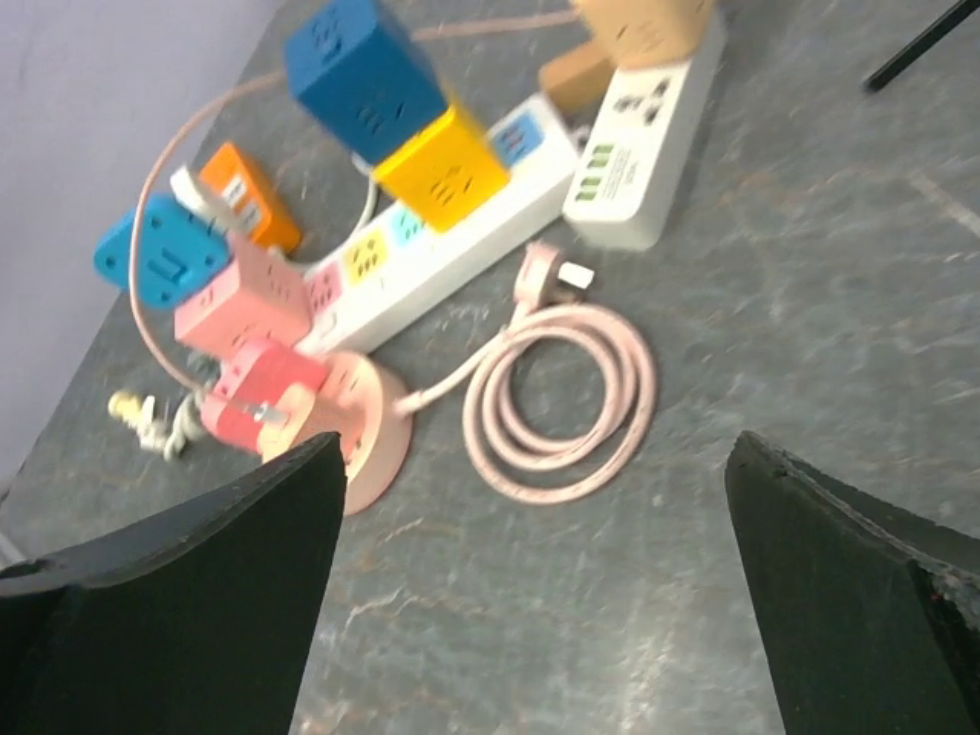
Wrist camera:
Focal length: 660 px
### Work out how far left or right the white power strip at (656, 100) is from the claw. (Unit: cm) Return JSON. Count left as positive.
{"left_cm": -6.5}

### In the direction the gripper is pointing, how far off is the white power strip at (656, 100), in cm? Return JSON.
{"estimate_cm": 26.9}

